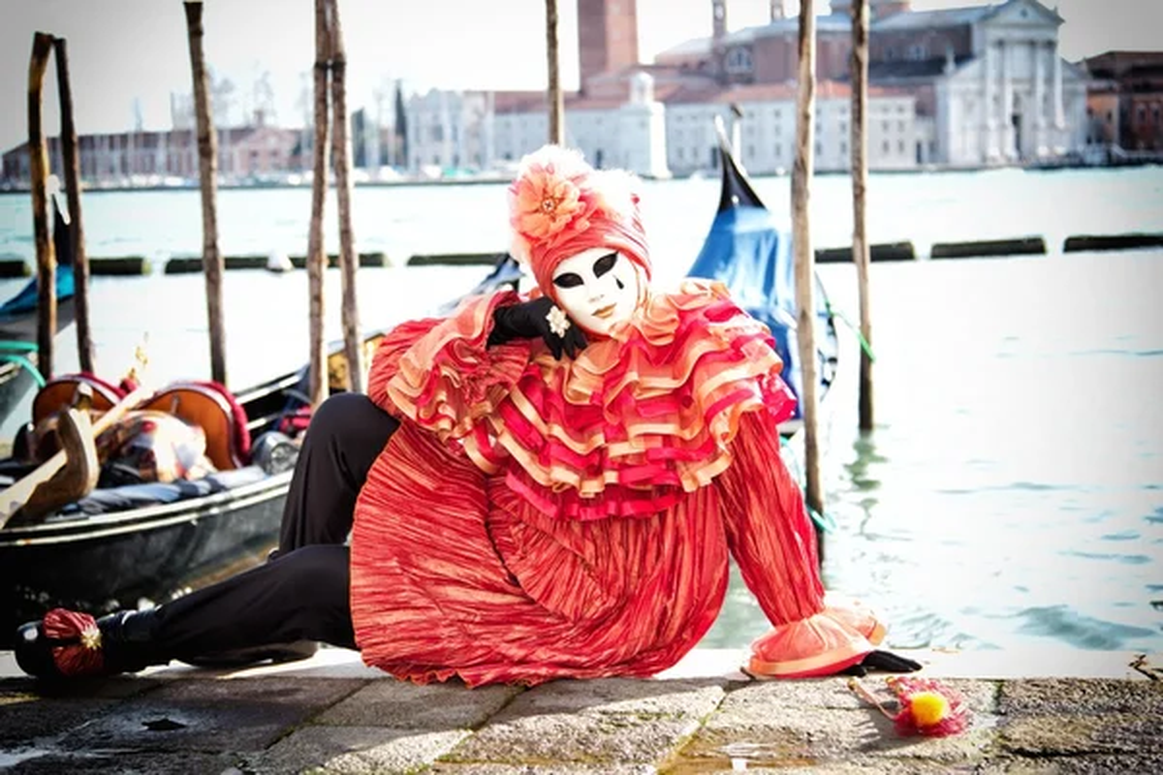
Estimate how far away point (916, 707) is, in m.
2.109
